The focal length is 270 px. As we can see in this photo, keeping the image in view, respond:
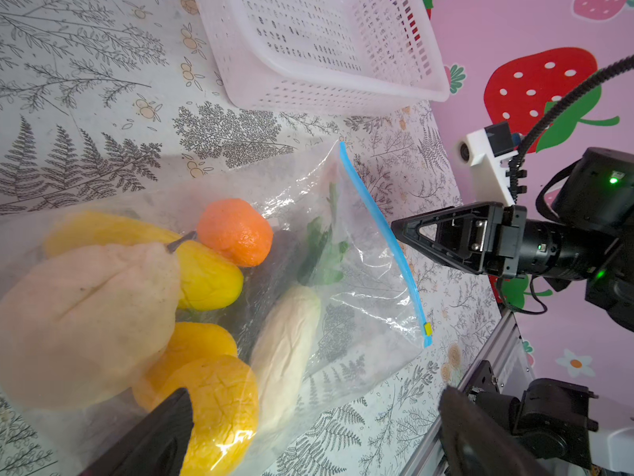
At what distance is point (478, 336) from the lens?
1.687ft

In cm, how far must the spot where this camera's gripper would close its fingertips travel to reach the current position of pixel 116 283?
11.7

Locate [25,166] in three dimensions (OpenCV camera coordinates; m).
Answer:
(-0.199, -0.046, 0.184)

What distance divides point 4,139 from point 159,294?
0.15 m

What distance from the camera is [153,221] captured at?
0.22m

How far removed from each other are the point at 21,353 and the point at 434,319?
465mm

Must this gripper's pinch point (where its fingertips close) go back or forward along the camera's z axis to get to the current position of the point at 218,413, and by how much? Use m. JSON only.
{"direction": "forward", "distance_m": 0.044}

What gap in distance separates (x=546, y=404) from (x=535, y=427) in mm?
32

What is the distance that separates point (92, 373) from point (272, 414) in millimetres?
108

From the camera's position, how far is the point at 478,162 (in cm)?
28.5

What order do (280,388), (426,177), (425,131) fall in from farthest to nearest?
(425,131) > (426,177) > (280,388)

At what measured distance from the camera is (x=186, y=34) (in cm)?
28.3

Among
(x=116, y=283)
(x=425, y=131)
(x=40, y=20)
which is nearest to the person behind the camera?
(x=116, y=283)

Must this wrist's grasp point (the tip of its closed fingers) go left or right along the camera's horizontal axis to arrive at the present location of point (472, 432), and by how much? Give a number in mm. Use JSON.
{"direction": "right", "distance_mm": 45}

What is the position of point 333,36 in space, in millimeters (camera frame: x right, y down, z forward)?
(26, -298, 437)

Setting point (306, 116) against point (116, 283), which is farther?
point (306, 116)

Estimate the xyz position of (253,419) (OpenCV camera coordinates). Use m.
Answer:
(-0.036, 0.096, 0.147)

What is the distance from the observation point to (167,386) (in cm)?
14.0

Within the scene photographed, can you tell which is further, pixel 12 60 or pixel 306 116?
pixel 306 116

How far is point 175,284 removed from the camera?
0.515 ft

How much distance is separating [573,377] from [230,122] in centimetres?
83.8

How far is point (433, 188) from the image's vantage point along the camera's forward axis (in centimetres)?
53.9

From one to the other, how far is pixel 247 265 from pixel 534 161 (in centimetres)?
63.2

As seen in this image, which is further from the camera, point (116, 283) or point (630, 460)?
point (630, 460)

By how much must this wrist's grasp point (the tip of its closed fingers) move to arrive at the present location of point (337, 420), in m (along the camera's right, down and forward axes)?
(0.022, 0.131, 0.190)

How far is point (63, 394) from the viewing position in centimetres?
12.1

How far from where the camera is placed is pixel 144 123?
0.776 feet
